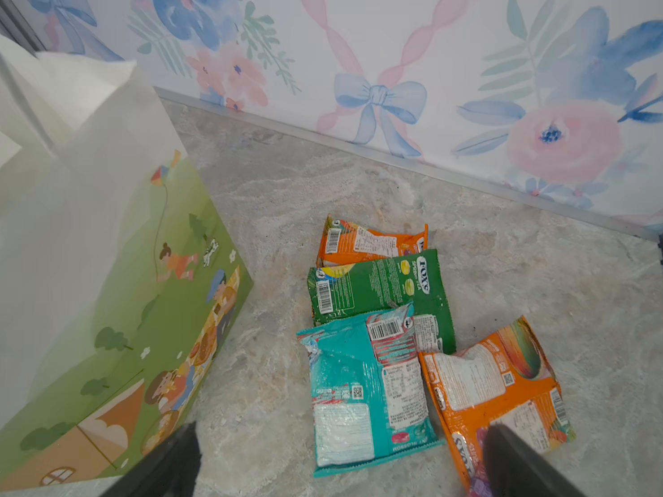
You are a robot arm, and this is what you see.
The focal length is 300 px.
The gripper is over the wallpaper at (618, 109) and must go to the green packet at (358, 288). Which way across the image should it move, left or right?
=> left
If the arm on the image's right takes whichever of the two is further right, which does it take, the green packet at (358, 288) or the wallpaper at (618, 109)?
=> the wallpaper
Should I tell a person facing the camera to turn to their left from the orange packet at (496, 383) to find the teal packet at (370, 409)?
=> no
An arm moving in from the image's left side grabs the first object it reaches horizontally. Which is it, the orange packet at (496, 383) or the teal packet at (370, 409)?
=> the teal packet
